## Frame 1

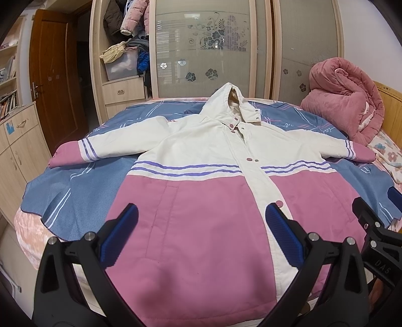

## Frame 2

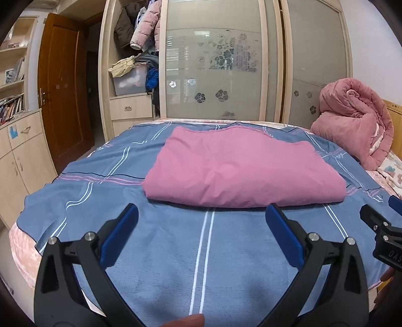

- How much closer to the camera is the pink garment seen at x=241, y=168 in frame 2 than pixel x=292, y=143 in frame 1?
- 113 millimetres.
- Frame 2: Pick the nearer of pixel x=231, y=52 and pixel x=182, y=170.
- Pixel x=182, y=170.
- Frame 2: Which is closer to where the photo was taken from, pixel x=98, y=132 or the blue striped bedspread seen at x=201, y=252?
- The blue striped bedspread seen at x=201, y=252.
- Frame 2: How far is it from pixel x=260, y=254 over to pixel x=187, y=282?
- About 125 millimetres.
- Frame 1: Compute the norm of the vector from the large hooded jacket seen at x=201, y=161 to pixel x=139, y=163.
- About 136 millimetres.
